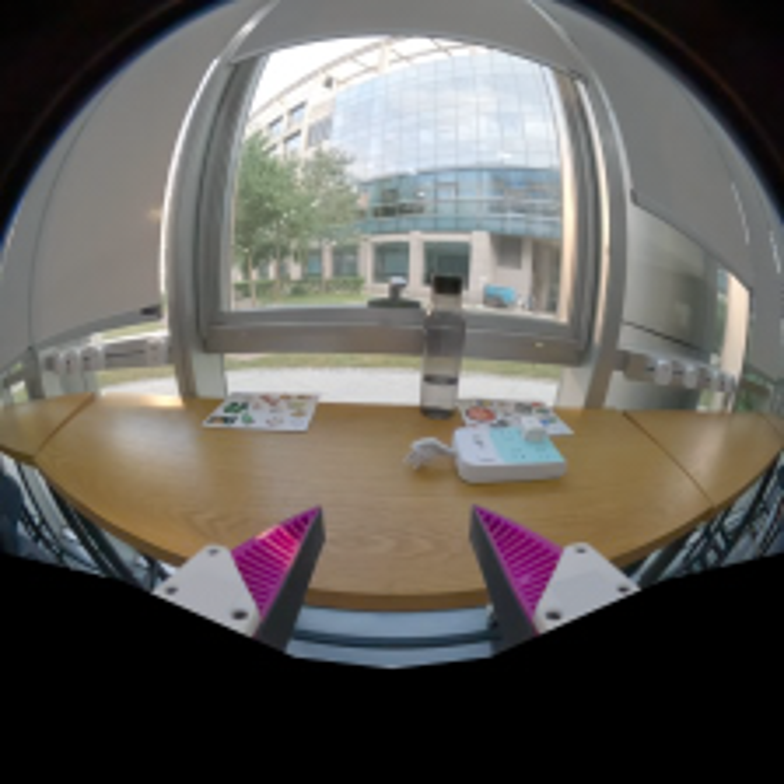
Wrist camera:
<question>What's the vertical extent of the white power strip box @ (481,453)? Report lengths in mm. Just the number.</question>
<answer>31</answer>
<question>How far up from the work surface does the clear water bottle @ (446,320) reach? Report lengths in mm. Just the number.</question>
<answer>238</answer>
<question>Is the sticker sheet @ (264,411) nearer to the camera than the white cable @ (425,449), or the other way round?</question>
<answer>white cable</answer>
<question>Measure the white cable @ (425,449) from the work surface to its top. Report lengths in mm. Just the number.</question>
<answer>39</answer>
